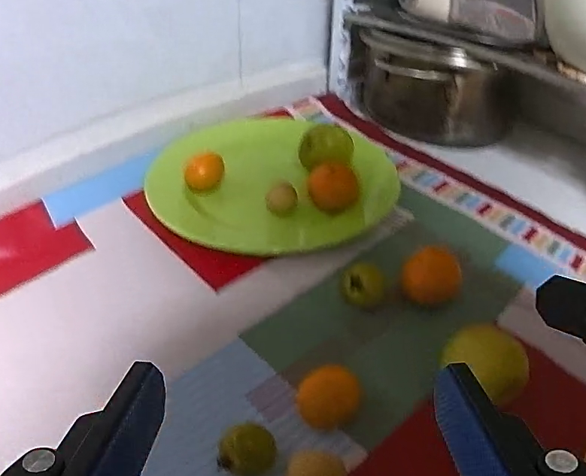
distance from camera to the spot at pixel (551, 5) in centimetres?
approx. 34.5 centimetres
how far away is the spot at pixel (143, 338) from the camera in this shot
[centimetres]
approx. 27.9 centimetres
I'm trying to figure out if the spot at pixel (309, 111) or the spot at pixel (470, 216) is closer to the camera. Which?
the spot at pixel (470, 216)
camera to the spot at pixel (8, 42) distance pls
[centimetres]
approx. 30.2 centimetres
The spot at pixel (478, 360) — depth in centimetres?
approx. 21.8 centimetres
For this image, determine the depth of the spot at pixel (481, 355). [centimetres]
approx. 21.9 centimetres
How far apart, point to point, are the spot at pixel (478, 360) and the spot at pixel (143, 338) in centimetres?
approx. 20.0 centimetres
